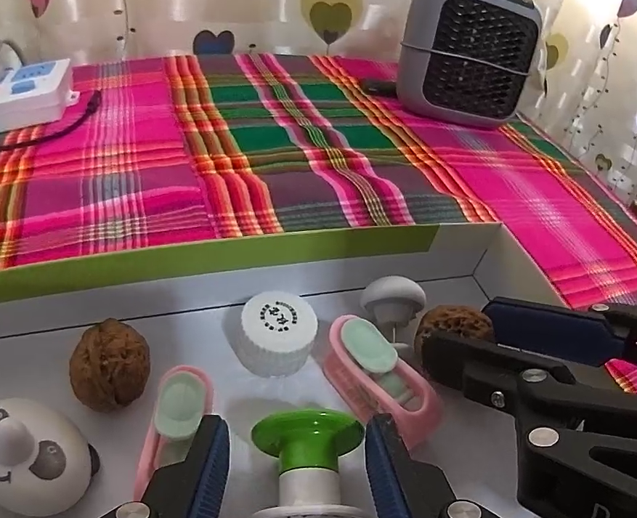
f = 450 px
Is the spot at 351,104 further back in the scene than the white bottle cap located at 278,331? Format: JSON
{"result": true}
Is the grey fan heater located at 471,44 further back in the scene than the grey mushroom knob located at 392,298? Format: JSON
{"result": true}
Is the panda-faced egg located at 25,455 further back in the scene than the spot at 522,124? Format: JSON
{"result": false}
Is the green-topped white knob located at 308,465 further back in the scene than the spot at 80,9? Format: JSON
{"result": false}
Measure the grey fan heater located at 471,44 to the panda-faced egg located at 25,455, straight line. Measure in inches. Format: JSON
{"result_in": 14.6}
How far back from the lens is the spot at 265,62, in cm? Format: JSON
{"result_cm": 40.1}
